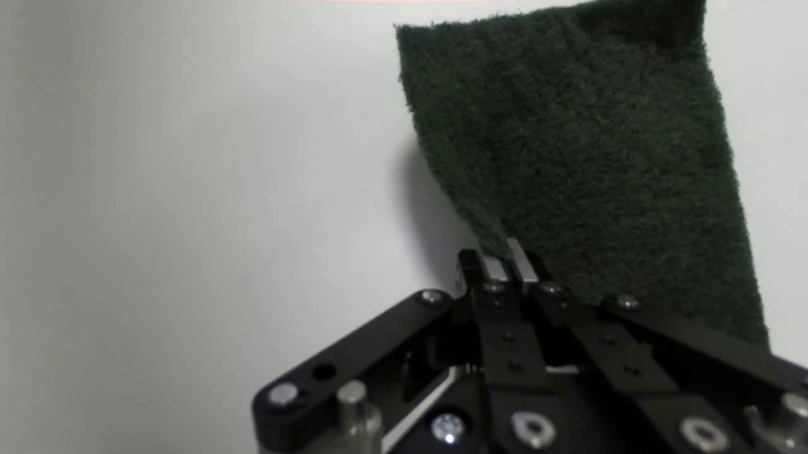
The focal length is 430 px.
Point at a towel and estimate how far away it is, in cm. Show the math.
Location: (594, 158)
Edge pixels: (456, 210), (732, 158)
Span in pixels = sqrt((732 - 456)^2 + (210 - 158)^2) = 281 px
True span ≈ 10.4 cm
Depth = focal length * true span / span in pixels = 430 * 10.4 / 281 = 15.9 cm
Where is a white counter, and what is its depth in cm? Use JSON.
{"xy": [252, 190], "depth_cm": 19.2}
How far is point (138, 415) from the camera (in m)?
0.200
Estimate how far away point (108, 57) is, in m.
0.192
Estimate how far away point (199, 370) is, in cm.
19.9
